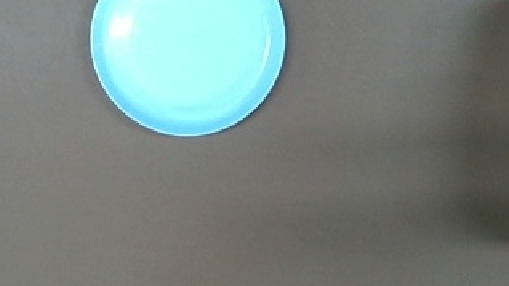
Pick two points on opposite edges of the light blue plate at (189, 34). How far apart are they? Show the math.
True size ~ 18.4 cm
Opposite edges: (92, 38), (284, 38)
Size in the image = 284 - 92 = 192 px
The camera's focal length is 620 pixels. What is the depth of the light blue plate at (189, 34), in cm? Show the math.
Distance from the camera = focal length * true size / size in the image = 620 * 18.4 / 192 = 59.4 cm
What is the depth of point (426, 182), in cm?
61.4
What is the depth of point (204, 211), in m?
0.62
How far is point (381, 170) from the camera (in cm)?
61.5
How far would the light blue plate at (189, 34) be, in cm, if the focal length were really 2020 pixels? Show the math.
Distance from the camera = focal length * true size / size in the image = 2020 * 18.4 / 192 = 193.6 cm
